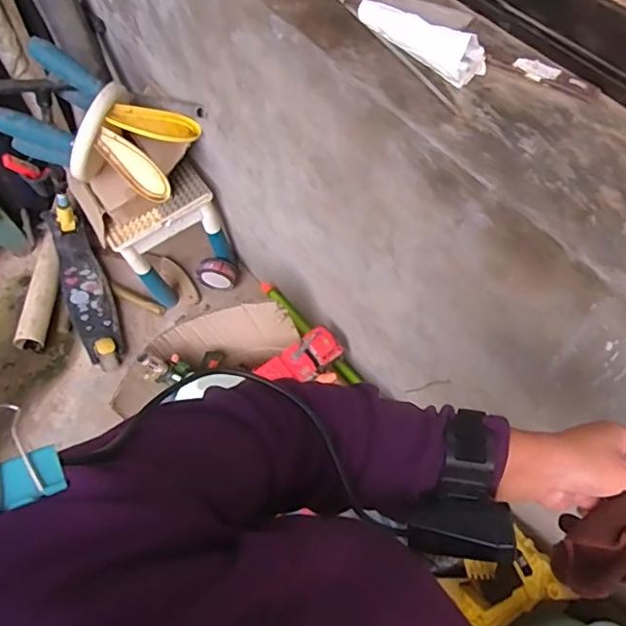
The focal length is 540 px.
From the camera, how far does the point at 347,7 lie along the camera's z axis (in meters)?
0.695

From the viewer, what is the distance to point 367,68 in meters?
0.640

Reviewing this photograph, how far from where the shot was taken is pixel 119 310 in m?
1.682

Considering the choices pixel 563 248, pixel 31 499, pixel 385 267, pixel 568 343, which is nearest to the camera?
pixel 31 499

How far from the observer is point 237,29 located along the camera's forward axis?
0.823 m

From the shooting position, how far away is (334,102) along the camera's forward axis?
703 millimetres

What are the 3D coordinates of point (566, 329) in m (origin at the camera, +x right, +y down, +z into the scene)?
(0.274, 0.016, 0.568)

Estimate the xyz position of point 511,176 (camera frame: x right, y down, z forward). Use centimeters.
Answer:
(20.8, -14.3, 54.8)

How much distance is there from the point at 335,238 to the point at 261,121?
0.244 m

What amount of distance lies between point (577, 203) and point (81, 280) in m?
1.502

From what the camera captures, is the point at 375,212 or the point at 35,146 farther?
the point at 35,146

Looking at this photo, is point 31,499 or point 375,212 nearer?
point 31,499

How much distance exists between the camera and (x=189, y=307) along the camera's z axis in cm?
166.2

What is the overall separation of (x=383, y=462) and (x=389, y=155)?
1.367ft

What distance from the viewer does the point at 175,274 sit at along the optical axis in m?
1.734

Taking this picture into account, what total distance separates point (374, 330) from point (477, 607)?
1.725ft

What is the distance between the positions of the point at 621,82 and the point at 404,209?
0.934ft

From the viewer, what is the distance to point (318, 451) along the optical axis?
0.368m

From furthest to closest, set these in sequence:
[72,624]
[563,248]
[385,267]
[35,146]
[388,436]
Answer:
[35,146]
[385,267]
[563,248]
[388,436]
[72,624]

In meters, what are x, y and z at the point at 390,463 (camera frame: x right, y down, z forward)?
(0.055, 0.101, 0.371)

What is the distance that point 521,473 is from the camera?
38.2 cm

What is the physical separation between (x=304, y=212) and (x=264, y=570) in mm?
829

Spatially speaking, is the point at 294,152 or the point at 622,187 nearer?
the point at 622,187
